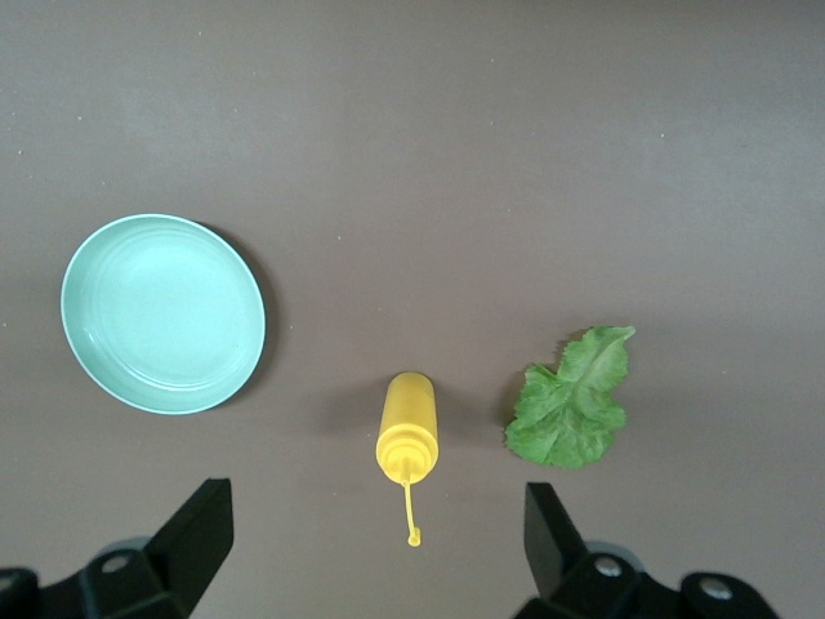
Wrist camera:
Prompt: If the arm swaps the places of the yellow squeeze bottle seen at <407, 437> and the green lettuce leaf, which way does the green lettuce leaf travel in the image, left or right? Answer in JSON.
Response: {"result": "left"}

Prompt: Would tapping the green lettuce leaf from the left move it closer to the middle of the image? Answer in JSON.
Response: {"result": "no"}

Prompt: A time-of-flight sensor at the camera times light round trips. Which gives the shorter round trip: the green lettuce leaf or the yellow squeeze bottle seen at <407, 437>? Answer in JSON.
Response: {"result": "the yellow squeeze bottle"}

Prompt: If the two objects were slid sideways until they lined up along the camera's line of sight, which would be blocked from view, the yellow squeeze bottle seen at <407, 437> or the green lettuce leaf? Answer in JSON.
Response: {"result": "the green lettuce leaf"}

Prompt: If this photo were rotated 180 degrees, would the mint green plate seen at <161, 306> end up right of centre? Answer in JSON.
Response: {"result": "yes"}

